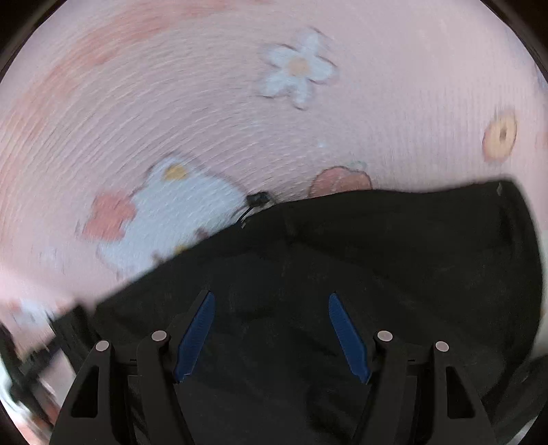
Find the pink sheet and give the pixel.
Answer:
(206, 120)

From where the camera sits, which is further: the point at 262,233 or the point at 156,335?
the point at 262,233

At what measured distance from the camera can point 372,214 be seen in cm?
17.9

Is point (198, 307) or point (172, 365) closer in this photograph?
point (172, 365)

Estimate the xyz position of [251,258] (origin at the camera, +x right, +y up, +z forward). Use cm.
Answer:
(-2.0, -2.3, 19.2)

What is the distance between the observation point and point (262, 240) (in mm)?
192

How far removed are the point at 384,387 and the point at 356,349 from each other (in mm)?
27

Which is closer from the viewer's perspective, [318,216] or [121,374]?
[121,374]

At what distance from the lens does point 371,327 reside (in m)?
0.076

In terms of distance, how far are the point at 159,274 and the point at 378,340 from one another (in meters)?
0.212

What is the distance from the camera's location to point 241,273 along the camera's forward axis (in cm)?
18.9

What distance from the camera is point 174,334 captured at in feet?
0.235

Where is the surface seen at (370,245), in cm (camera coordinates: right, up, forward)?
(8.8, -1.0, 17.7)

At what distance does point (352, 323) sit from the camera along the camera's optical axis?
0.080 metres

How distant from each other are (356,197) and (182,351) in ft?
0.580

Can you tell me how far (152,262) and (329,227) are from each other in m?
0.180

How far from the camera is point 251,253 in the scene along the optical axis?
19.3 centimetres

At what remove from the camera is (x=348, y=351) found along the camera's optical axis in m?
0.077
